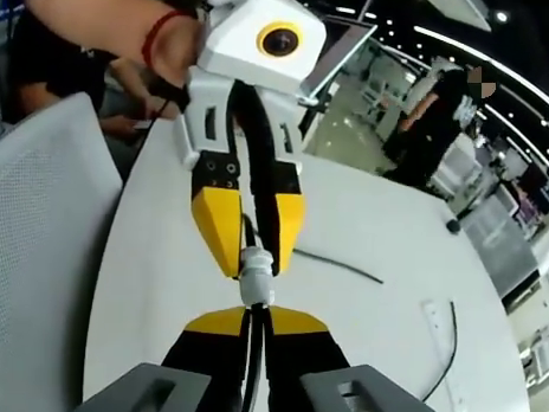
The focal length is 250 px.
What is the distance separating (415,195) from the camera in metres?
0.833

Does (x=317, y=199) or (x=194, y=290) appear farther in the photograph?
(x=317, y=199)

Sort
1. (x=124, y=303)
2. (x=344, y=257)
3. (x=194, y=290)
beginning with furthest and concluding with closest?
(x=344, y=257) → (x=194, y=290) → (x=124, y=303)

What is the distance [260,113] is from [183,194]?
270 mm

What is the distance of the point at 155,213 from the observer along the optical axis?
341mm

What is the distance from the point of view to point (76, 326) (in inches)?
7.86

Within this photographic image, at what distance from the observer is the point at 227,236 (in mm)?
130

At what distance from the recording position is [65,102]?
198mm

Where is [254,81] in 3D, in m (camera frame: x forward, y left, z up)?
(0.153, 0.012, 0.083)

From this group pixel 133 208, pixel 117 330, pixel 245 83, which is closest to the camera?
pixel 245 83

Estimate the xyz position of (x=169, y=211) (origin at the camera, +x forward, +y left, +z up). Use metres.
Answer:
(0.356, 0.157, -0.010)

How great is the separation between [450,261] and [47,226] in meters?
0.913

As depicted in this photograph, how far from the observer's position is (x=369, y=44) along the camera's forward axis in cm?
435.9

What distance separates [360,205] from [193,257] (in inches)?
17.01

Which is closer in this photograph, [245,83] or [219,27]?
[219,27]

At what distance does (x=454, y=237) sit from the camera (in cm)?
76.3

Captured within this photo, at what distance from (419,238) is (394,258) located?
18.4 centimetres

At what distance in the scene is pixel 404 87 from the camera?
156.94 inches

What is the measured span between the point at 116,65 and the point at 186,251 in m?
0.948

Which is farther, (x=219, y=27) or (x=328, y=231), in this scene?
(x=328, y=231)

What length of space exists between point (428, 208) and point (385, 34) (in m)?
5.325

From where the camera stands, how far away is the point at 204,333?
0.079 metres

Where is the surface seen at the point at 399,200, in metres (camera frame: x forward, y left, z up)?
(0.735, -0.400, 0.011)
